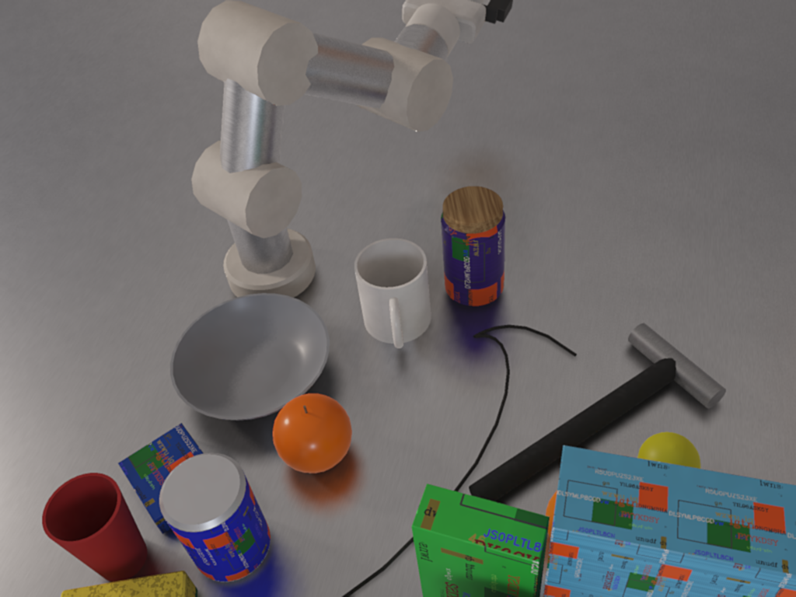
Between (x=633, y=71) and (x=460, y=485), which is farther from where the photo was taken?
(x=633, y=71)

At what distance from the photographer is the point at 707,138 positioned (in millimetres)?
1087

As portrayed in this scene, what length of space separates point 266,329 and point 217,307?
0.203 feet

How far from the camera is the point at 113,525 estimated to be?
2.144 ft

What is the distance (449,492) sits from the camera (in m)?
0.58

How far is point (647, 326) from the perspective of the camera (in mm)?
839

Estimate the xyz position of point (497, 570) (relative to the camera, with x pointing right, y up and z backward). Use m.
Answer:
(0.074, -0.202, -0.571)

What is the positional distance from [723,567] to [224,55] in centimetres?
63.0

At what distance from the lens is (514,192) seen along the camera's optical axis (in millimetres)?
1045

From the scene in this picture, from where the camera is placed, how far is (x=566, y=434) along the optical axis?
75.4 cm

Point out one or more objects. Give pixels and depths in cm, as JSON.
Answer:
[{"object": "hammer", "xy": [605, 412], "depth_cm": 76.9}, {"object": "jar", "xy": [473, 245], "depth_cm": 83.2}]

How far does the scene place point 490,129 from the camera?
1.15 m

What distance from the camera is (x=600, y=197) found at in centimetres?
102.2

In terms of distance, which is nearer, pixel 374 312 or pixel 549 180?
pixel 374 312

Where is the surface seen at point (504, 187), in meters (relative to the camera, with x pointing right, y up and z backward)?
(0.145, 0.152, -1.054)

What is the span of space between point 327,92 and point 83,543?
0.50 metres

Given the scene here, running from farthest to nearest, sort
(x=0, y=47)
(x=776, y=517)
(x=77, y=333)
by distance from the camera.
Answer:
(x=0, y=47) > (x=77, y=333) > (x=776, y=517)

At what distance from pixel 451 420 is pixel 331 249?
0.31m
